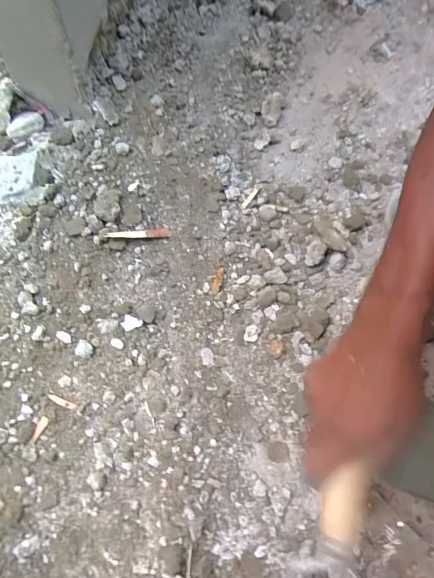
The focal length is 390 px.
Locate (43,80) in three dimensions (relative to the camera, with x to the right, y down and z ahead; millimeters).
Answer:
(-231, -278, 517)

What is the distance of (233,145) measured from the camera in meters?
0.567

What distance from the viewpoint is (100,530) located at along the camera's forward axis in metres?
0.406

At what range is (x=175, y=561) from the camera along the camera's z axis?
1.262 feet

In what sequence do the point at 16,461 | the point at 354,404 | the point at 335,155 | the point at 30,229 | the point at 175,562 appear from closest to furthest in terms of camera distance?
the point at 354,404 < the point at 175,562 < the point at 16,461 < the point at 30,229 < the point at 335,155

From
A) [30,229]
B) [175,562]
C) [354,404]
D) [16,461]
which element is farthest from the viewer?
[30,229]

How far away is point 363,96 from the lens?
598 mm

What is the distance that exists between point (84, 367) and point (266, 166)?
37.4 centimetres

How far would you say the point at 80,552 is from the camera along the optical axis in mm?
401

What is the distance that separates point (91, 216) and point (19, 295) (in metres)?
0.135

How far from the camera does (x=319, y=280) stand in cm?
52.5

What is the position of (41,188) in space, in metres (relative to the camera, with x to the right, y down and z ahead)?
(-0.232, -0.133, 0.513)

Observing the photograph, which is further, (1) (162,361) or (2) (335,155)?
(2) (335,155)

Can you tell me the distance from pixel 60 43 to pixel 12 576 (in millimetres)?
582

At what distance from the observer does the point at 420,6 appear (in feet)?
2.109

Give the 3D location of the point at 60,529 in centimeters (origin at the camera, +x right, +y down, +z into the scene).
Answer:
(-16.3, 25.0, 40.3)

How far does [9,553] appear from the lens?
391 millimetres

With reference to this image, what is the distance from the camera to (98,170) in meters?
0.543

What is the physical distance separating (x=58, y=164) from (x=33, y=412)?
332 mm

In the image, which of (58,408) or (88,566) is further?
(58,408)

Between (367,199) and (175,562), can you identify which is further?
(367,199)

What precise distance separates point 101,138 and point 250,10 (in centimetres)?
34.0

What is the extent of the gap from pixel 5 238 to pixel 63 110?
204mm
